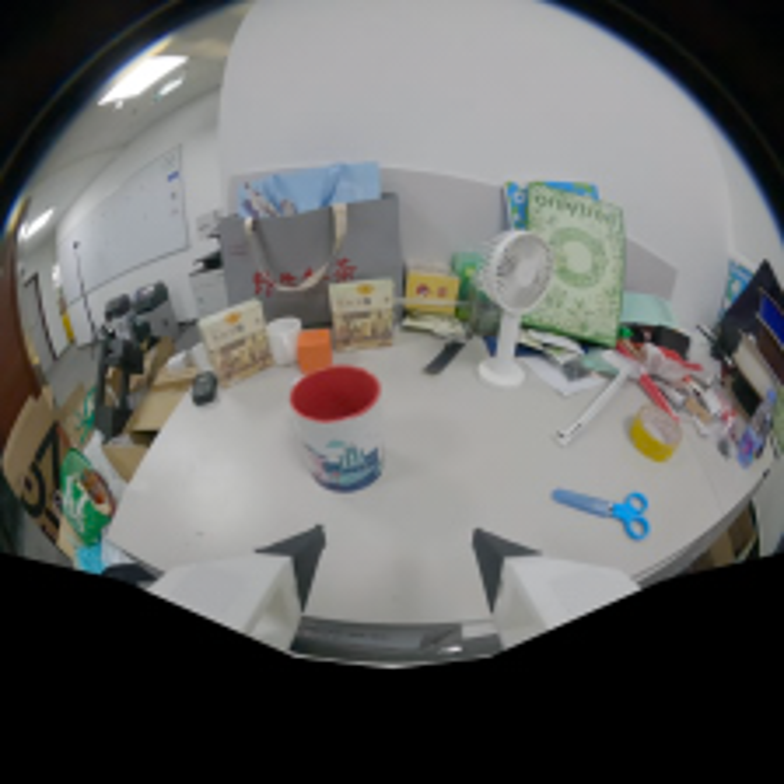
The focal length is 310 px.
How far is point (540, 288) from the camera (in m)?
0.354
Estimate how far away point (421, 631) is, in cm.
18.4
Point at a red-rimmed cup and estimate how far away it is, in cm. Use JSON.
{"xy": [337, 428], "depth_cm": 23.8}
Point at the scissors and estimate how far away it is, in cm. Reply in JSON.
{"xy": [607, 509], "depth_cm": 23.7}
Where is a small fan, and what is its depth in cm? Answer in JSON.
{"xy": [509, 302], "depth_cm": 34.9}
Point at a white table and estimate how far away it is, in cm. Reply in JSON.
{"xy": [211, 474], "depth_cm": 30.1}
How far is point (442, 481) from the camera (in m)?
0.296
